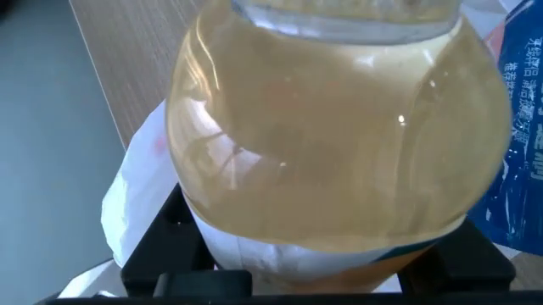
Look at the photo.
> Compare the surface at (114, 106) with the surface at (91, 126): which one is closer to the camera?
surface at (114, 106)
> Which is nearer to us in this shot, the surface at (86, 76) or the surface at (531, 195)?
surface at (531, 195)
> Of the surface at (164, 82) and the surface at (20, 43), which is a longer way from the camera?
surface at (20, 43)
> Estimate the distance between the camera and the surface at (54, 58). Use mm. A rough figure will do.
1164
